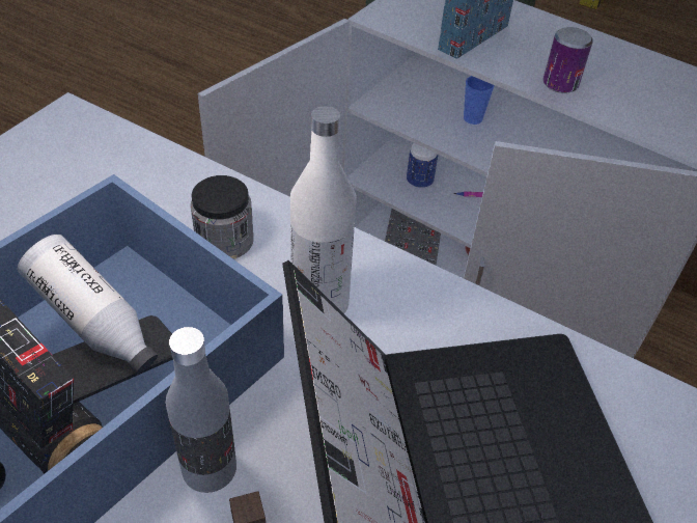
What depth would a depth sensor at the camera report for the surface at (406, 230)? 88.8in
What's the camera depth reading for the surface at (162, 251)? 39.4in
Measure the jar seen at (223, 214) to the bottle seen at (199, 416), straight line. 13.4in
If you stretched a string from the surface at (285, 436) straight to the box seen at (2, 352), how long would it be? 12.6in
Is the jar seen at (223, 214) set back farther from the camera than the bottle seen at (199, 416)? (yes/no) yes
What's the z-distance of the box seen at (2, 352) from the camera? 28.4in
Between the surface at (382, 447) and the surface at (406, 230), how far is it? 59.1in
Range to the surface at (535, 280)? 65.9in
